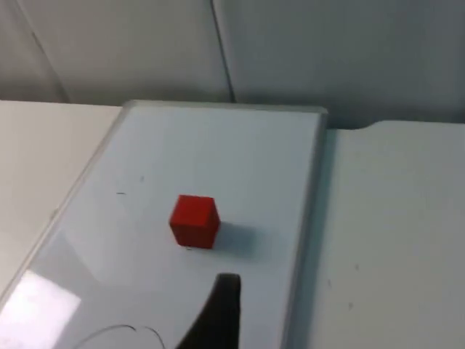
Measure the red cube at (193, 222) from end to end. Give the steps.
True size ≈ 6.8 cm
Edge pixels: (191, 247), (197, 196)
Size in the image = √((197 − 191)² + (247 − 196)²) = 51 px
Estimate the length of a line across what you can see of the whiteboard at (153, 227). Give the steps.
True size ≈ 36.5 cm
Edge pixels: (58, 223), (303, 235)
Size in the image = √((303 − 58)² + (235 − 223)²) = 245 px
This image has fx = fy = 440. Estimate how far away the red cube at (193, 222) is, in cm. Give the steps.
Distance from the camera = focal length × true size ÷ size in the image = 440 × 6.8 ÷ 51 = 58.7 cm
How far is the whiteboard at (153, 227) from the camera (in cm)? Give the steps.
Distance from the camera = focal length × true size ÷ size in the image = 440 × 36.5 ÷ 245 = 65.6 cm
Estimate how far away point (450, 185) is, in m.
0.596
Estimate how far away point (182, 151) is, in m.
0.730
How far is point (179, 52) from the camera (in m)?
0.802
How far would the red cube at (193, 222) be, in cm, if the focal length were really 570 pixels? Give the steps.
Distance from the camera = focal length × true size ÷ size in the image = 570 × 6.8 ÷ 51 = 76.0 cm
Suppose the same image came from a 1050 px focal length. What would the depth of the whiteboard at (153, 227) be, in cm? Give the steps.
Distance from the camera = focal length × true size ÷ size in the image = 1050 × 36.5 ÷ 245 = 156.4 cm
